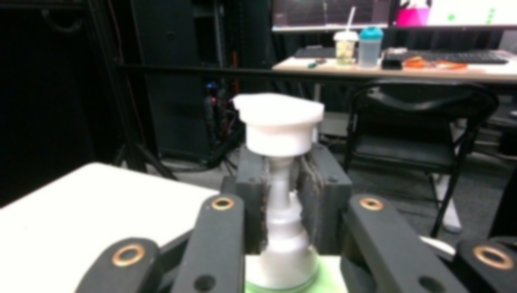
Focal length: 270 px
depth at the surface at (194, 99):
65.9 inches.
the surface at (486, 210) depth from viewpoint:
53.5 inches.
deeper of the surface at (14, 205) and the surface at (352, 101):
The surface at (352, 101).
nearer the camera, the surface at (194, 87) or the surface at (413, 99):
The surface at (413, 99).
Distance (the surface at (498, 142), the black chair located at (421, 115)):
48.7 inches.
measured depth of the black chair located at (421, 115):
39.1 inches.
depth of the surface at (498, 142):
68.7 inches.
